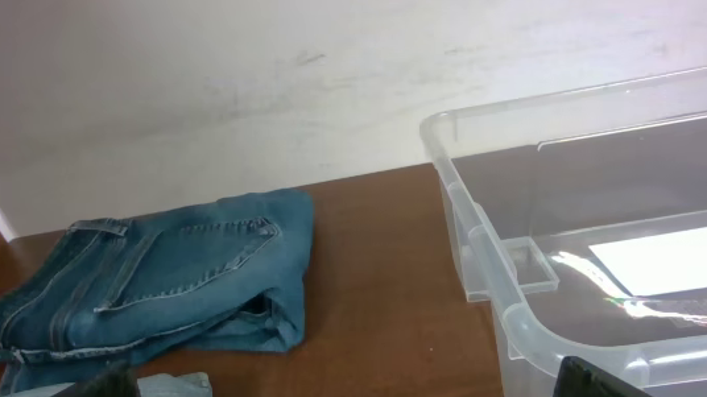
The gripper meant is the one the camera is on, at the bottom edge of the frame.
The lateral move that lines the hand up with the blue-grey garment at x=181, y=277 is 16.3 centimeters to the left.
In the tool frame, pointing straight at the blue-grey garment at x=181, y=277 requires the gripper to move down.
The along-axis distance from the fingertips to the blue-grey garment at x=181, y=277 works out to 27.3 centimeters.
